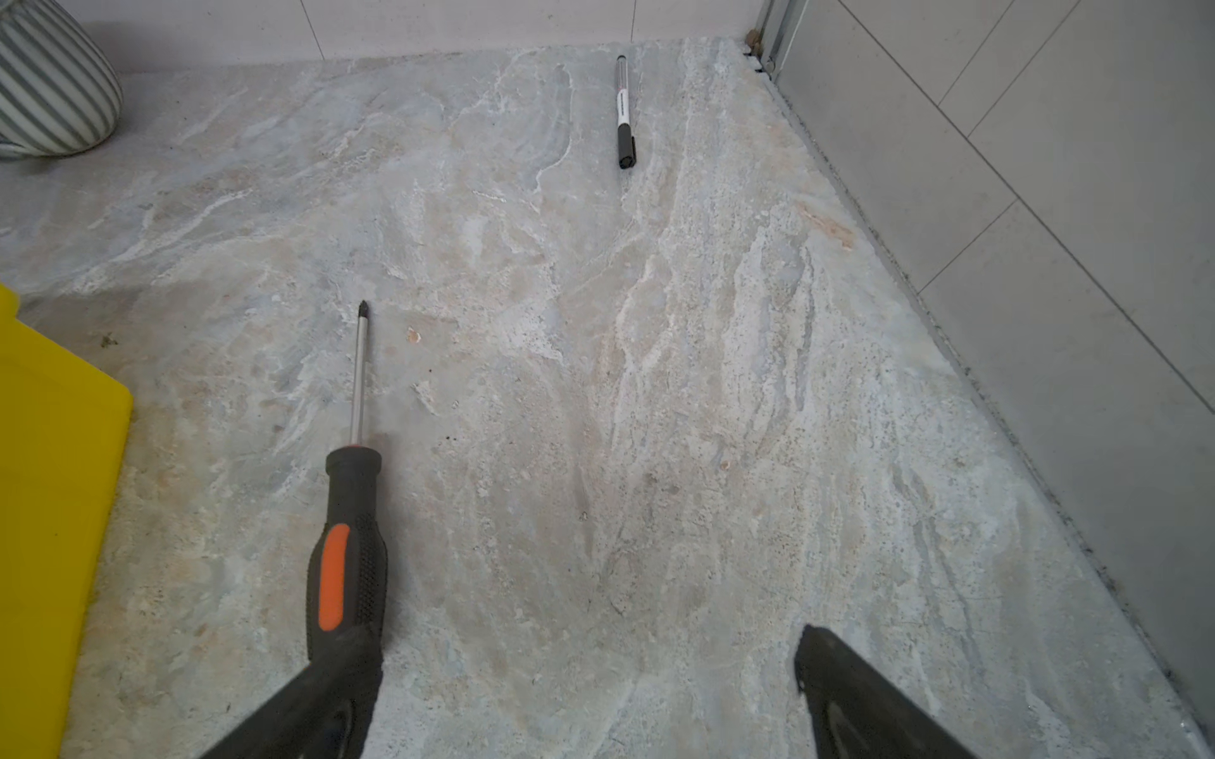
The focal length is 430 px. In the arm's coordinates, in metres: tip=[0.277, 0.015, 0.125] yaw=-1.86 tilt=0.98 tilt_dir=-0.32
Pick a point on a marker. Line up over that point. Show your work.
Marker: pixel (624, 111)
Spot straight below the gripper: (588, 641)
Gap right in the picture: about 0.026 m
Gap up in the picture: about 0.370 m
Picture right, in the arm's axes = (cos(yaw), sin(yaw)) = (cos(-1.86), sin(-1.86)) = (-0.285, -0.958)
Picture up, in the arm's axes = (-sin(yaw), cos(yaw)) = (0.958, -0.285)
Move = gap right * picture right + gap up * picture up = 0.026 * (-0.285, -0.958) + 0.370 * (0.958, -0.285) = (0.347, -0.130) m
New position = tip + move = (0.277, 0.015) + (0.347, -0.130) = (0.624, -0.115) m
Distance to move = sqrt(0.347^2 + (-0.130)^2) = 0.371 m
Lined up to begin with (within 0.02 m)? 0.371 >= 0.02, so no
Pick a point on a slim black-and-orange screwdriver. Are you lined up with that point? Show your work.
Slim black-and-orange screwdriver: pixel (349, 525)
Spot straight below the gripper: (588, 641)
Gap right in the picture: about -0.106 m
Gap up in the picture: about 0.040 m
Picture right, in the arm's axes = (cos(yaw), sin(yaw)) = (cos(-1.86), sin(-1.86)) = (-0.285, -0.958)
Picture up, in the arm's axes = (-sin(yaw), cos(yaw)) = (0.958, -0.285)
Move = gap right * picture right + gap up * picture up = -0.106 * (-0.285, -0.958) + 0.040 * (0.958, -0.285) = (0.069, 0.090) m
New position = tip + move = (0.277, 0.015) + (0.069, 0.090) = (0.346, 0.105) m
Distance to move = sqrt(0.069^2 + 0.090^2) = 0.113 m
Lined up (within 0.02 m)? 0.113 >= 0.02, so no
